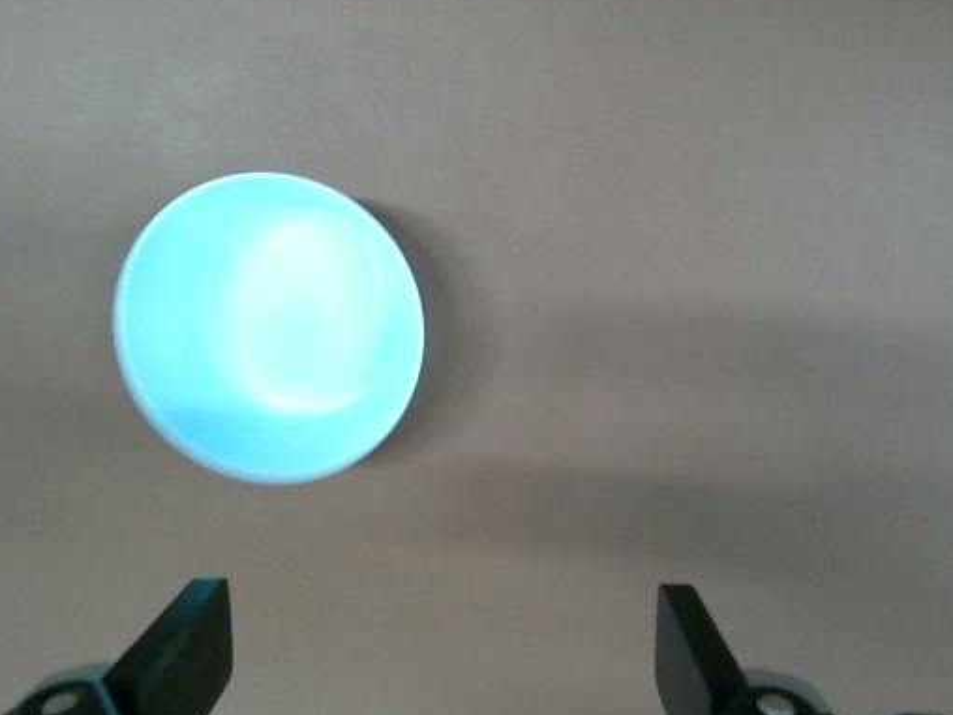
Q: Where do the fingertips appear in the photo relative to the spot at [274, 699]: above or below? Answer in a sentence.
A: The fingertips appear above the spot at [274, 699] in the photo.
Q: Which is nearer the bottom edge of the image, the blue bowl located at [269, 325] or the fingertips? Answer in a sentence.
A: The fingertips are closer to the bottom edge than the blue bowl located at [269, 325].
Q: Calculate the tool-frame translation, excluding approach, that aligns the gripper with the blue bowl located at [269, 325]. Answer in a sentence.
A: The alignment correction needed for the blue bowl located at [269, 325] in the gripper's own frame is 8.8 centimeters left and 4.6 centimeters up.
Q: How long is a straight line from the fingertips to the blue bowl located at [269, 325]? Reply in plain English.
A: Straight-line range from the fingertips to the blue bowl located at [269, 325]: 19.0 centimeters.
